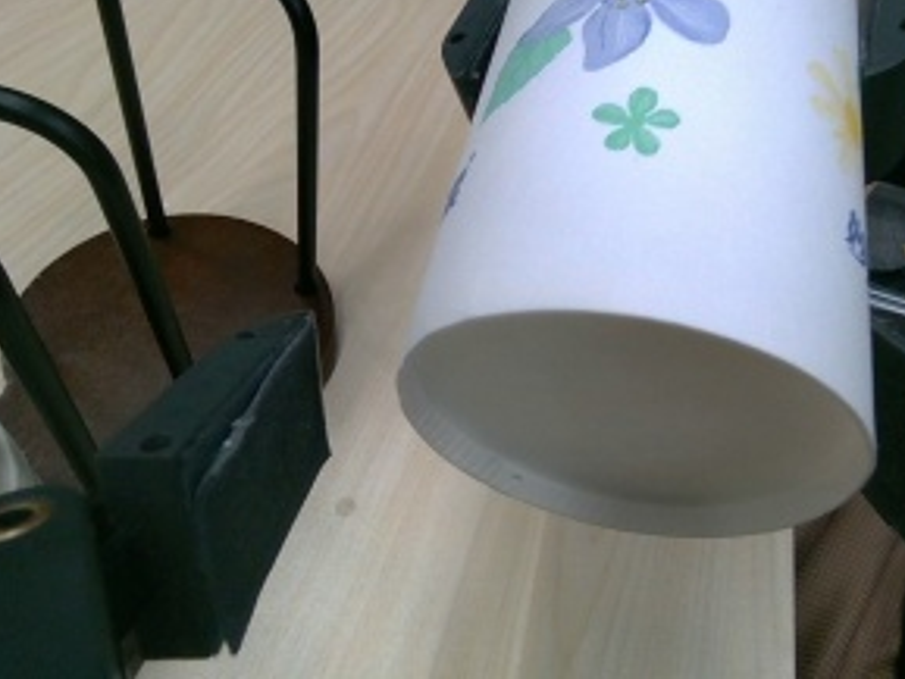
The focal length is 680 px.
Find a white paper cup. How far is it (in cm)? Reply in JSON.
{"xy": [637, 377], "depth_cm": 7.0}
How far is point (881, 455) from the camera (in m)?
0.087
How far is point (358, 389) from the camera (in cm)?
24.8
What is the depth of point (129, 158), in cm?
30.5
